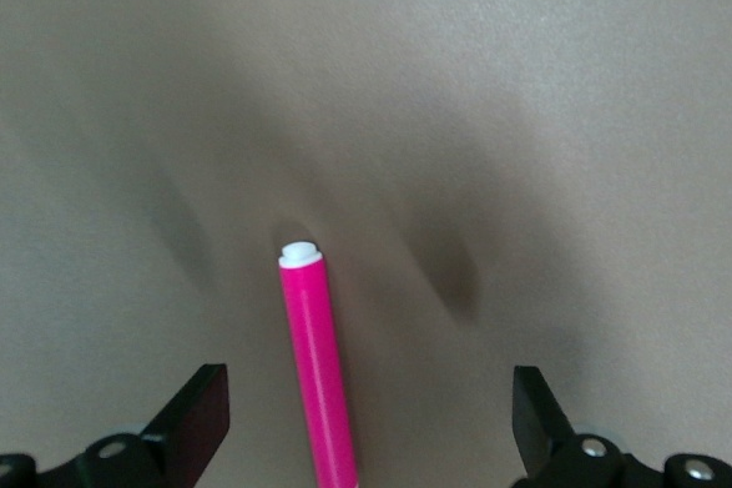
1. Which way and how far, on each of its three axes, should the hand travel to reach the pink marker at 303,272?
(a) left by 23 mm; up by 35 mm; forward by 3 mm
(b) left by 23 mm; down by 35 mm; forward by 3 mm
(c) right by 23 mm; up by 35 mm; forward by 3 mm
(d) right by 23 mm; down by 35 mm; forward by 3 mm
a
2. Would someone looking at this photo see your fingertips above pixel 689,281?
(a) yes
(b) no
b
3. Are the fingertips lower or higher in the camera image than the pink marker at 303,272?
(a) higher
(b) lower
b
